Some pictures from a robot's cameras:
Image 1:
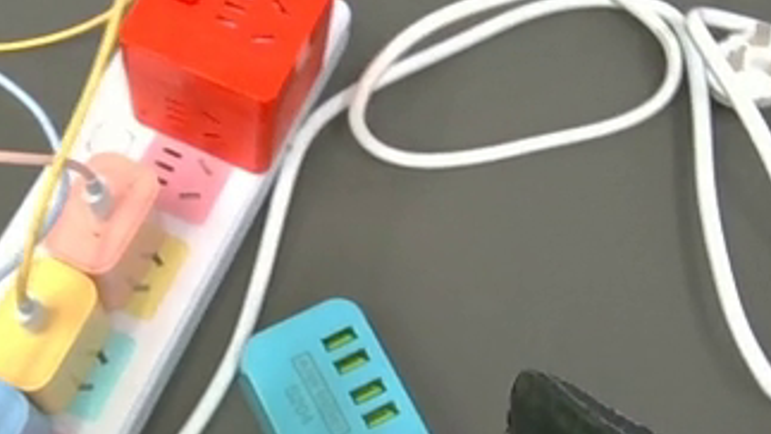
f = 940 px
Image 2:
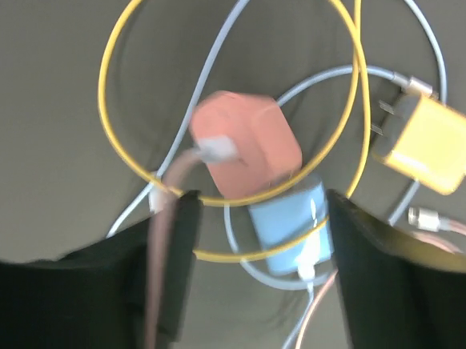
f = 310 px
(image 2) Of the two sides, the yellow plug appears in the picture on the right.
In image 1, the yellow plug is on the left.
